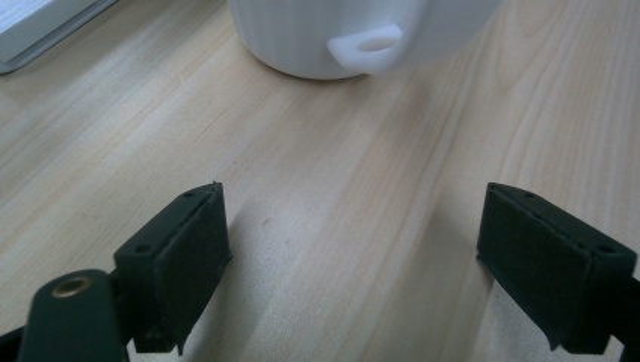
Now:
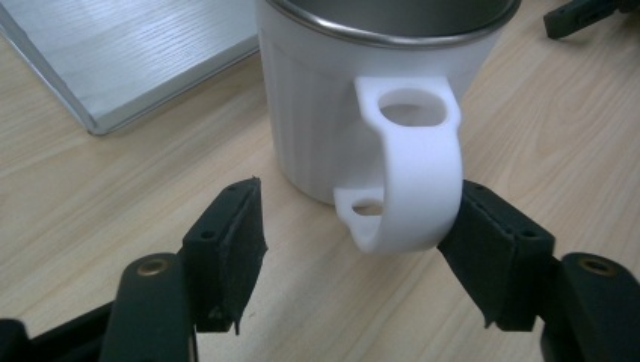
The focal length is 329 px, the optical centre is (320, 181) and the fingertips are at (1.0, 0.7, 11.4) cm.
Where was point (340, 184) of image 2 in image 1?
[336, 34]
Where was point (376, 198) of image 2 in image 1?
[387, 35]
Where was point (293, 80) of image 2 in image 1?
out of view
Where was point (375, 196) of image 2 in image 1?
[385, 34]
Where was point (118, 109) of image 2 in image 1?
[10, 32]
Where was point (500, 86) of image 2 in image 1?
out of view
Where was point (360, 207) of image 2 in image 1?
[367, 46]
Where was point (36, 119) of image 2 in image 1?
out of view
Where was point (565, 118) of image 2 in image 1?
out of view
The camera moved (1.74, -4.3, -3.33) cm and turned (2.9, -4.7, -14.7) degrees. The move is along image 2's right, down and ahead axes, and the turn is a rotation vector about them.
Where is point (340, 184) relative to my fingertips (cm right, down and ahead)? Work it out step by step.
In image 1: (336, 34)
Lens distortion: small
With the camera's turn undone = (336, 34) rotated by (-2.9, 4.7, 14.7) degrees = (397, 64)
Disparity in y = 64 − 184 = -120 px
Pixels from centre = 64 − 181 = -117 px
Depth = (focal length × move down − pixels from centre × move ahead) ÷ disparity = (329 × (-4.3) − (-117) × (-3.33)) ÷ (-120) = (-1414.7 − 389.61) ÷ (-120) = -1804.31 ÷ (-120) = 15.0 cm
Right of the camera = (x − centre x) × depth ÷ focal length = (340 − 320) × 15.0 ÷ 329 = 0.9 cm
Down from the camera = (y − centre y) × depth ÷ focal length = (184 − 181) × 15.0 ÷ 329 = 0.1 cm
From the fingertips = (right, down, depth) − fingertips = (0.9, 0.1, 15.0) − (1.0, 0.7, 11.4) = (-0.1, -0.6, 3.6) cm
Would closing now pinch that exact spot? no
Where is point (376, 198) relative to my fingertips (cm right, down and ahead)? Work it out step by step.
In image 1: (387, 35)
Lens distortion: small
With the camera's turn undone = (387, 35) rotated by (-2.9, 4.7, 14.7) degrees = (447, 76)
Disparity in y = 76 − 198 = -122 px
Pixels from centre = 76 − 181 = -105 px
Depth = (focal length × move down − pixels from centre × move ahead) ÷ disparity = (329 × (-4.3) − (-105) × (-3.33)) ÷ (-122) = (-1414.7 − 349.65) ÷ (-122) = -1764.35 ÷ (-122) = 14.5 cm
Right of the camera = (x − centre x) × depth ÷ focal length = (376 − 320) × 14.5 ÷ 329 = 2.5 cm
Down from the camera = (y − centre y) × depth ÷ focal length = (198 − 181) × 14.5 ÷ 329 = 0.7 cm
From the fingertips = (right, down, depth) − fingertips = (2.5, 0.7, 14.5) − (1.0, 0.7, 11.4) = (1.5, 0.0, 3.1) cm
Would closing now pinch that exact spot? no
